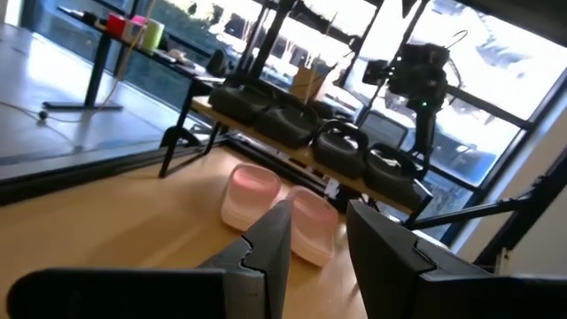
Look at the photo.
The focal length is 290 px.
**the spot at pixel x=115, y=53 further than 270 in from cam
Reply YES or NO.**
NO.

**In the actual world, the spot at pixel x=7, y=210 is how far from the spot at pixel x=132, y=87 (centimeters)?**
I get 399 cm.

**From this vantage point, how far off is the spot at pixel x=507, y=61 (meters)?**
It's roughly 3.02 m from the lens.

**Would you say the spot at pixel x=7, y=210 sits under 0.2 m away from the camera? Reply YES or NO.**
NO.

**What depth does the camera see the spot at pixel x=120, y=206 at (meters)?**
Close to 0.38 m.

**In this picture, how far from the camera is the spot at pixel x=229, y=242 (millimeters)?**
I'd say 415 mm.

